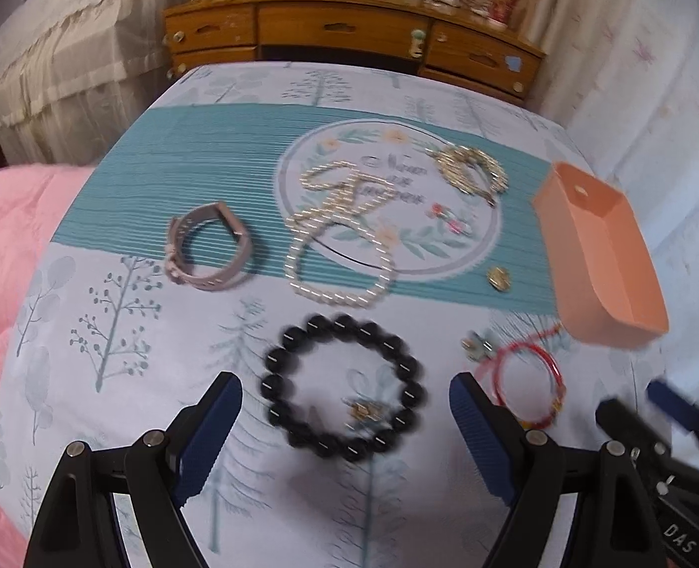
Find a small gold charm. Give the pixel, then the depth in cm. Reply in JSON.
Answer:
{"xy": [498, 279], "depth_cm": 21.2}

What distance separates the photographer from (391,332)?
188 millimetres

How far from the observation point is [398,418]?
154mm

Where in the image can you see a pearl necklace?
[340, 294]

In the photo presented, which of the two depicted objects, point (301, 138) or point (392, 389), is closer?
point (392, 389)

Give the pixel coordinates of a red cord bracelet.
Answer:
(556, 374)

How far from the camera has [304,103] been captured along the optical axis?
0.315 metres

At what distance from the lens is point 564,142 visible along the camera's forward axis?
37.1 centimetres

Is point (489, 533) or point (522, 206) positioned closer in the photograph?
point (489, 533)

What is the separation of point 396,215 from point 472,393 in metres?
0.167

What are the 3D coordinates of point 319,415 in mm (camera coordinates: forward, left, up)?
(160, 17, -73)

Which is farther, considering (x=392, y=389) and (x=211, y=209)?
(x=211, y=209)

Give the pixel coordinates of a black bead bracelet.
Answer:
[405,364]

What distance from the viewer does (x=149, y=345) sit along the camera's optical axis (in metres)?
0.167

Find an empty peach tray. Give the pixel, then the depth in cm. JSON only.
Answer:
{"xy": [604, 254], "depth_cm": 24.9}

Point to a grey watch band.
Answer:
(205, 279)

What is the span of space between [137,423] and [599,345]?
353 mm

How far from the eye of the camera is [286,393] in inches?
6.46

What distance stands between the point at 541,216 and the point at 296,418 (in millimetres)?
276

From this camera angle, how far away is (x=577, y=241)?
0.191 metres

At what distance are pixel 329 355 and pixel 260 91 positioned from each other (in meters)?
0.343

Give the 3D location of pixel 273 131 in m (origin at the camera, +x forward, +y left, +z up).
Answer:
(0.282, 0.078, 0.158)

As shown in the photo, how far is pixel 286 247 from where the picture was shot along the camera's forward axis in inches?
8.35
